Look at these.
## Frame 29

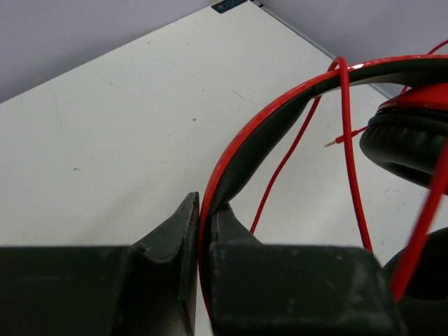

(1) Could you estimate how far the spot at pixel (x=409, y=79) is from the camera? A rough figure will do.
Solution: 128 mm
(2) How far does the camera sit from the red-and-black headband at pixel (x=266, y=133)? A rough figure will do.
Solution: 120 mm
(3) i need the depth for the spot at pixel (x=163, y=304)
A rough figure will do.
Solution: 59 mm
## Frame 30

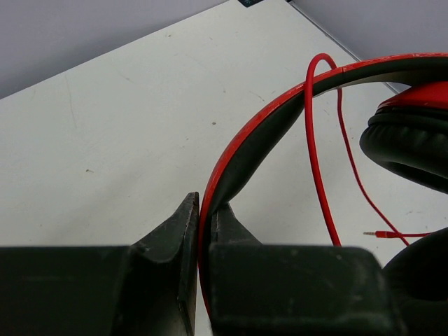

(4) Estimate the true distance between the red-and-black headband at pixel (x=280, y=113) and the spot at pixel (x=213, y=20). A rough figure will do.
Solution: 535 mm
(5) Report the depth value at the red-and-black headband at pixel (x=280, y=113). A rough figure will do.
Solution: 117 mm
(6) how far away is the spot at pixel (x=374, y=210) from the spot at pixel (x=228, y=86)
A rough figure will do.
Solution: 334 mm
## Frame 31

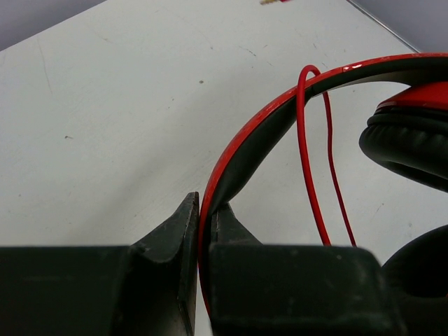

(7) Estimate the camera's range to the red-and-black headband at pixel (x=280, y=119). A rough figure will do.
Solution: 119 mm
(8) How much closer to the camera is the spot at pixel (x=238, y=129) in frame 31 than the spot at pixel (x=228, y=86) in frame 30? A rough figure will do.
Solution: 94 mm
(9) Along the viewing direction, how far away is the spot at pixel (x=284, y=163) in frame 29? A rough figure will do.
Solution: 483 mm
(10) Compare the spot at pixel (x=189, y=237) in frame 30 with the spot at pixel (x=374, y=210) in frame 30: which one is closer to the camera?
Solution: the spot at pixel (x=189, y=237) in frame 30
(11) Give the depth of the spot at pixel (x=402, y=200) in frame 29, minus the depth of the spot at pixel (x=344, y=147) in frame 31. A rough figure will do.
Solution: 67 mm
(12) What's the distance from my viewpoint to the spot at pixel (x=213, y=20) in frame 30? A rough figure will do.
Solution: 567 mm
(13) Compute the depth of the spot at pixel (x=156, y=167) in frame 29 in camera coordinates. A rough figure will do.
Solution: 429 mm
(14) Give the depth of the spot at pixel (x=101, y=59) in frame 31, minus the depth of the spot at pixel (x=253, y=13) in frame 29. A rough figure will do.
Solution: -271 mm
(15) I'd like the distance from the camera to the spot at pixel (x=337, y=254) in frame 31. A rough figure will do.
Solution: 33 mm
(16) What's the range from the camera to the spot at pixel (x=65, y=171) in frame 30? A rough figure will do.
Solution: 372 mm
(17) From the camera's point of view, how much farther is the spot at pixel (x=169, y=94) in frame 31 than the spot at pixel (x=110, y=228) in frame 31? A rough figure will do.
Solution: 81 mm
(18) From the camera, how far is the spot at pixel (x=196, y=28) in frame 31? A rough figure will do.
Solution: 463 mm
